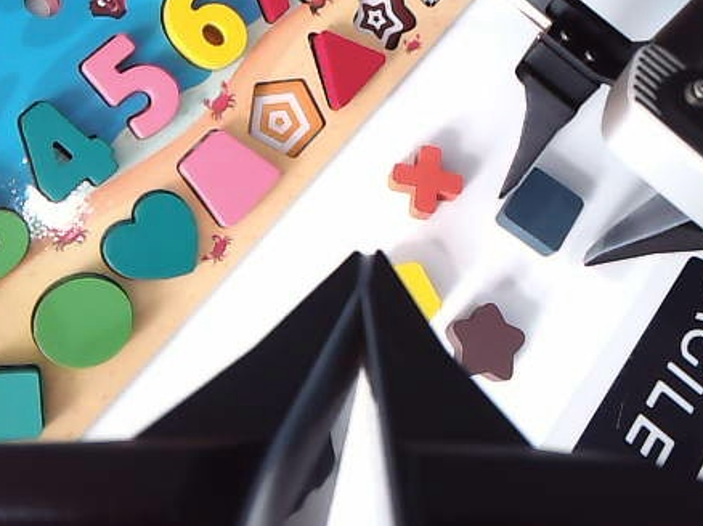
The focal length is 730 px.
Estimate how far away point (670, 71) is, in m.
0.20
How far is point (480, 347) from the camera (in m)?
0.30
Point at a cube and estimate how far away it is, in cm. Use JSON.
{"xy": [543, 212], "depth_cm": 32.5}
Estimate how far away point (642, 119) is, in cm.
19.1
